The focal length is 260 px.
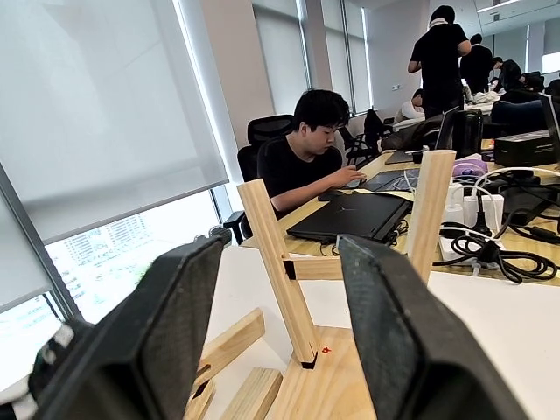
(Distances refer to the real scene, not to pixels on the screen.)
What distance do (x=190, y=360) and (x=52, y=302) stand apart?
1.503 m

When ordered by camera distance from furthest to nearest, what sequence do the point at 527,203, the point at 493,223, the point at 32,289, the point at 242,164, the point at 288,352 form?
the point at 242,164
the point at 32,289
the point at 527,203
the point at 493,223
the point at 288,352

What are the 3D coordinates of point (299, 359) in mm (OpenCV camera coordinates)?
(23, 150, 299)

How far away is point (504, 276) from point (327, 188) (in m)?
0.681

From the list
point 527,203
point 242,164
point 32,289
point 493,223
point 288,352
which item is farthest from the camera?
point 242,164

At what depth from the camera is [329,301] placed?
1.431 feet

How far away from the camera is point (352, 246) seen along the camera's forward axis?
0.291 feet

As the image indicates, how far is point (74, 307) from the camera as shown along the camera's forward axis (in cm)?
122.4

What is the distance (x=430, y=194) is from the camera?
223 millimetres

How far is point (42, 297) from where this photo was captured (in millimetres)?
1196

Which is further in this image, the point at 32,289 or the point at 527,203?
the point at 32,289

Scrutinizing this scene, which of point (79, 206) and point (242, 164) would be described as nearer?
point (79, 206)

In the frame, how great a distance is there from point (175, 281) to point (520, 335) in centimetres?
40.6

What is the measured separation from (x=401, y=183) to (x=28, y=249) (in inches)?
59.76

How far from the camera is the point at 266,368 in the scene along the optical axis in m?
0.313

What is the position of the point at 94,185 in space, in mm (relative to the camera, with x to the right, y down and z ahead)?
(-918, -202, 1327)

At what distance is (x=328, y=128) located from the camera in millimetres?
1079

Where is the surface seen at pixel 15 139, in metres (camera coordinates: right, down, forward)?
(-1.087, -0.355, 1.080)

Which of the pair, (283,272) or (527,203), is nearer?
(283,272)

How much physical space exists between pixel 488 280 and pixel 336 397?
0.314 metres

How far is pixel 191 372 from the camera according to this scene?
0.075 meters

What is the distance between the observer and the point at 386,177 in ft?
3.709

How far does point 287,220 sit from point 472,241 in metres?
0.527
